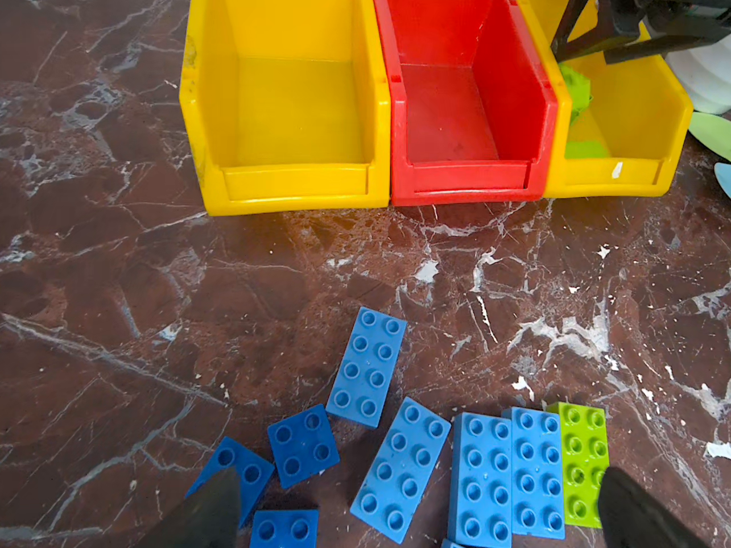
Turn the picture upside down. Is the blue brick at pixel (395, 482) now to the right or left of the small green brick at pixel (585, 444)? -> right
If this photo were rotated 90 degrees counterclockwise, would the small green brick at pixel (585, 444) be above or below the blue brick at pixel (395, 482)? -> above
